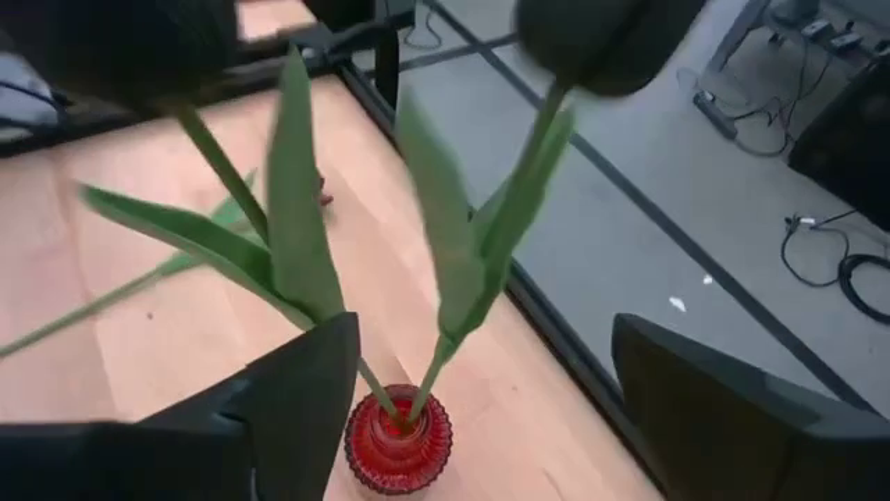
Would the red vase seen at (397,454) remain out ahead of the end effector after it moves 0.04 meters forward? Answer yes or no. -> Yes
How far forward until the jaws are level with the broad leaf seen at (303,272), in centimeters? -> 1.7 centimeters along the approach axis.
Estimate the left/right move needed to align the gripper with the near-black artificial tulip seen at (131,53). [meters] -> About 0.060 meters to the left, I think.
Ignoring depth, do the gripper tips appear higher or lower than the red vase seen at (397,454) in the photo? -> The gripper tips are higher in the photo.
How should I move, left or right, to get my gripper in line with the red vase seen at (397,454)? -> Confirmed: left.
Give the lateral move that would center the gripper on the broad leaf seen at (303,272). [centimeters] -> Just about 5.0 centimeters to the left.
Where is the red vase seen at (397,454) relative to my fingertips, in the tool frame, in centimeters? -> Move 3.7 centimeters to the left, 12.1 centimeters down and 8.2 centimeters forward.
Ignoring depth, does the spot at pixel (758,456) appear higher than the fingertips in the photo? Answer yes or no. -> No.
